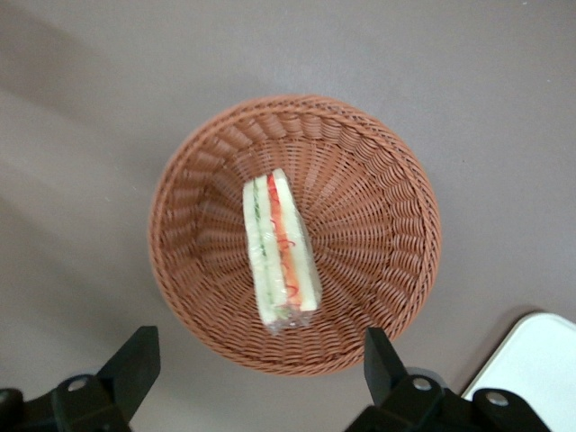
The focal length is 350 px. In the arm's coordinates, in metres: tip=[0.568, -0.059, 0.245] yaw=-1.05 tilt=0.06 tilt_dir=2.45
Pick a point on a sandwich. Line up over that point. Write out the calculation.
Sandwich: at (280, 251)
Spot straight below the gripper: (285, 249)
Error right in the image: about -0.005 m
Error up in the image: about -0.002 m
Image right, in the arm's axes = (cos(yaw), sin(yaw)) = (cos(-1.05), sin(-1.05)) = (0.498, -0.867)
Image up, in the arm's axes = (-sin(yaw), cos(yaw)) = (0.867, 0.498)
Move = error right * image right + error up * image up = -0.005 * (0.498, -0.867) + (-0.002) * (0.867, 0.498) = (-0.004, 0.003) m
Target = tip + move = (0.568, -0.059) + (-0.004, 0.003) = (0.564, -0.056) m
Length of the move = sqrt((-0.004)^2 + 0.003^2) = 0.005 m
Lined up before the move (within 0.02 m)? 0.005 < 0.02, so yes
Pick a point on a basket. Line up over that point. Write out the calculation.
Basket: at (360, 234)
Spot straight below the gripper: (285, 249)
Error right in the image: about 0.078 m
Error up in the image: about -0.005 m (measured parallel to the ground, though from here the point appears above the landing spot)
Image right, in the arm's axes = (cos(yaw), sin(yaw)) = (cos(-1.05), sin(-1.05)) = (0.498, -0.867)
Image up, in the arm's axes = (-sin(yaw), cos(yaw)) = (0.867, 0.498)
Move = error right * image right + error up * image up = 0.078 * (0.498, -0.867) + (-0.005) * (0.867, 0.498) = (0.035, -0.070) m
Target = tip + move = (0.568, -0.059) + (0.035, -0.070) = (0.603, -0.129) m
Length of the move = sqrt(0.035^2 + (-0.070)^2) = 0.078 m
Lined up before the move (within 0.02 m)? 0.078 >= 0.02, so no
